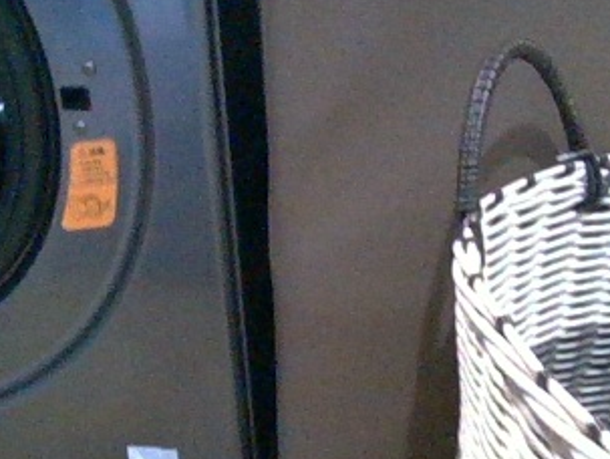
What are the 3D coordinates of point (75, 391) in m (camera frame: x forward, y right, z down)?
(0.611, -0.177, 0.125)

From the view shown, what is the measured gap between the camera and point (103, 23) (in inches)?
19.78

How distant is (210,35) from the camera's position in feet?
1.627

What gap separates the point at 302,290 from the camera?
23.17 inches

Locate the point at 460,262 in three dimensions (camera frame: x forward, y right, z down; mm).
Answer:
(401, 77, 17)

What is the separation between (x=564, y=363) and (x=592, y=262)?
0.082m

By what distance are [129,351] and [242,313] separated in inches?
3.52

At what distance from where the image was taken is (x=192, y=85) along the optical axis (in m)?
0.509

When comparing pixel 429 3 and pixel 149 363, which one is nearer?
pixel 429 3

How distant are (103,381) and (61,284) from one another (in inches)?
3.21

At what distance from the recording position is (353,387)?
0.617 metres

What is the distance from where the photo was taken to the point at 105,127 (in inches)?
20.87

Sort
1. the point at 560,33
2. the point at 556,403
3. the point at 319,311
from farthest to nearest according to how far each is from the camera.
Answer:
the point at 319,311 > the point at 560,33 > the point at 556,403

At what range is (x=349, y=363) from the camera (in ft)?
1.989

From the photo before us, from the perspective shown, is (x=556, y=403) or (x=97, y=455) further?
(x=97, y=455)

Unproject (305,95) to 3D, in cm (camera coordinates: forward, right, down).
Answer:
(53.2, 0.0, -8.5)

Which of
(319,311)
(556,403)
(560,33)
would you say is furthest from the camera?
(319,311)

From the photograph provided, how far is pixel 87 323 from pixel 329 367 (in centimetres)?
18.4

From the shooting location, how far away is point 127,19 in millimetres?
499

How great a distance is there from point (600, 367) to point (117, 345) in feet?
1.166

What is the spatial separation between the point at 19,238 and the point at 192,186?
14.1 cm

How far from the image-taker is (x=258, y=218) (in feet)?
1.949
